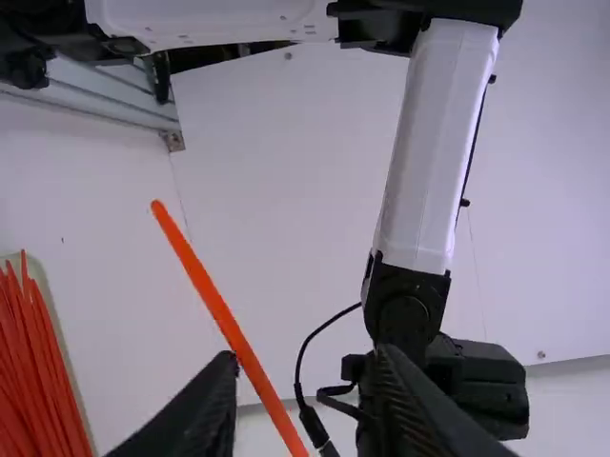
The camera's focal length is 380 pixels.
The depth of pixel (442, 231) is twenty-six centimetres.
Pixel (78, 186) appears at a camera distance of fifty centimetres.
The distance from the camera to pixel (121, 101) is fifty-eight centimetres.
